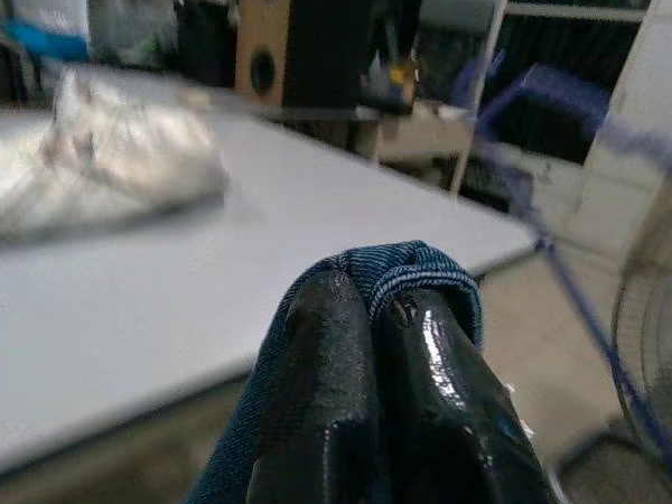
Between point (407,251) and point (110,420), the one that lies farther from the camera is point (110,420).
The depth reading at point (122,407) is 25.9cm.
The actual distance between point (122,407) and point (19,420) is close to 5.0cm.
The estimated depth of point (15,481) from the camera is 22.0cm.
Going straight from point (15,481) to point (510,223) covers 63.2cm.
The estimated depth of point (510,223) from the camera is 67.2cm.
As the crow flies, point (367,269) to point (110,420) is 22.8cm.
